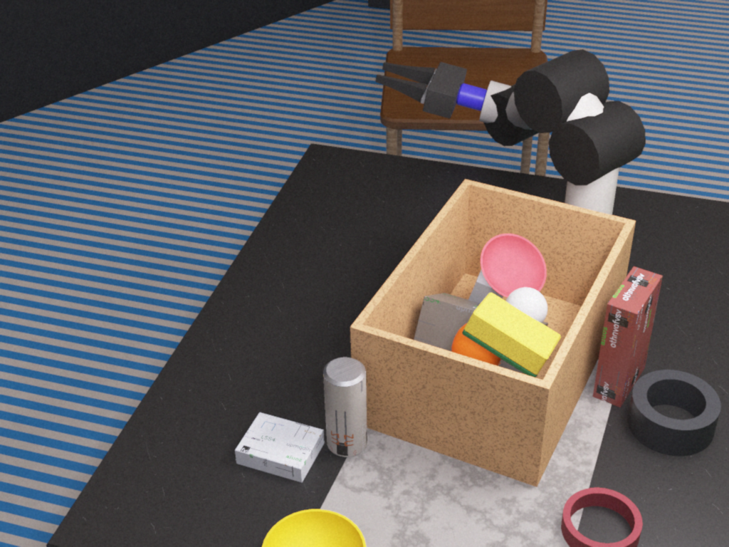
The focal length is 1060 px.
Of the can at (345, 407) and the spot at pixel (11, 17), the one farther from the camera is the spot at pixel (11, 17).
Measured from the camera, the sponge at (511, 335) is 1.3 meters away.
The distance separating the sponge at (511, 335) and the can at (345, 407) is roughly 0.2 meters.
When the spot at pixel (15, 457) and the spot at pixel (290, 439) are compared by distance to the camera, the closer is the spot at pixel (290, 439).
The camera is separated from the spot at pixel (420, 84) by 1.9 meters.
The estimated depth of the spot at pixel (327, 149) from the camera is 2.0 meters.
